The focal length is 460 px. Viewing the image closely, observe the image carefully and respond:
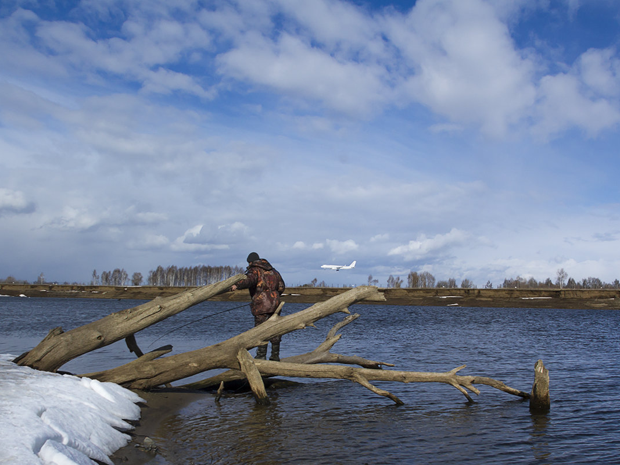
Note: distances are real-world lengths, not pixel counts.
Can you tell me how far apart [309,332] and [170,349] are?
16505 millimetres

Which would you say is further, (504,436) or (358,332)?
(358,332)

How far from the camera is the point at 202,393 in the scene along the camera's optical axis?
10.6 m

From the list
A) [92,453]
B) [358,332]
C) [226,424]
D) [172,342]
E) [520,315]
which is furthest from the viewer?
[520,315]

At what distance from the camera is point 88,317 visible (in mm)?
39882

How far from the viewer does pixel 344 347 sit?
1907 cm

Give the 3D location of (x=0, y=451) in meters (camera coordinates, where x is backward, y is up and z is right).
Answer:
(-4.44, -2.07, -2.92)

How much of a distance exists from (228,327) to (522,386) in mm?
20748

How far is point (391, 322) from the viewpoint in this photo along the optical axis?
117 feet

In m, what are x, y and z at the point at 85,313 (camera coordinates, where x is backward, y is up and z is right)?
(-45.29, -7.90, -21.77)

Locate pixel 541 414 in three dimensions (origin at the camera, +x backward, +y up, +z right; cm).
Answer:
(-894, -361, 458)

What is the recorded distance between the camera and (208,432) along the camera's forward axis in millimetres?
7638

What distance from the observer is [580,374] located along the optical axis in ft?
44.4

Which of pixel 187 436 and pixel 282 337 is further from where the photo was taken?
pixel 282 337

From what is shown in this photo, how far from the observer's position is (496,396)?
408 inches

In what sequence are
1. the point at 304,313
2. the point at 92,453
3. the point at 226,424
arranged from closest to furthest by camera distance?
the point at 92,453 → the point at 226,424 → the point at 304,313

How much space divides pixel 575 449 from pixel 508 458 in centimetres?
133

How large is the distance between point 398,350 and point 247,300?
1972 inches

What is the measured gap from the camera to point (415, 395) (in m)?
10.6

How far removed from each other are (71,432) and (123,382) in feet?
12.5

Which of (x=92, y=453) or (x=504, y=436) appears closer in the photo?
(x=92, y=453)

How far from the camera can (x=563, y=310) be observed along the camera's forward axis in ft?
195

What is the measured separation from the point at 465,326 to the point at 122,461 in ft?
96.5
